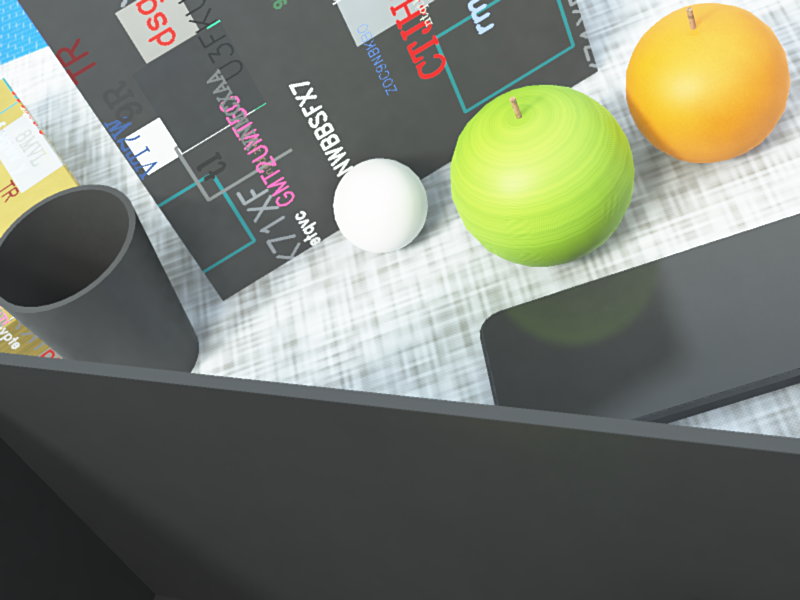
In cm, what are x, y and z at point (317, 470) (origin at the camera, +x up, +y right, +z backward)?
(-5.1, -2.5, -42.1)

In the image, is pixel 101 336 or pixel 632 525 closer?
pixel 632 525

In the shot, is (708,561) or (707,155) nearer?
(708,561)

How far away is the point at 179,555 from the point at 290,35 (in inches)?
8.70

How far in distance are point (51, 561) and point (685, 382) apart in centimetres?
24.7

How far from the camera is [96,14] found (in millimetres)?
551

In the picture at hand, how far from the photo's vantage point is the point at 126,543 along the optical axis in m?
0.532

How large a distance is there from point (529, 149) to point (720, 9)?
0.346ft

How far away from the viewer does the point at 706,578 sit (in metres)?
0.393

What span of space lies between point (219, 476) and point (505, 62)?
28.3 cm

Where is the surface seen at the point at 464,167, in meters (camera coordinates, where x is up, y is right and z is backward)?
(0.055, 0.027, -0.582)

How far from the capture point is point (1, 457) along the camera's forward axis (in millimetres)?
487

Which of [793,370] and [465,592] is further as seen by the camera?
[793,370]

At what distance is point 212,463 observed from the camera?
44.3cm

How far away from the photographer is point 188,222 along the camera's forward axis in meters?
0.632

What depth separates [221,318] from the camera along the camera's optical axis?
2.175 ft

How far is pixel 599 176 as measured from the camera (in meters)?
0.567
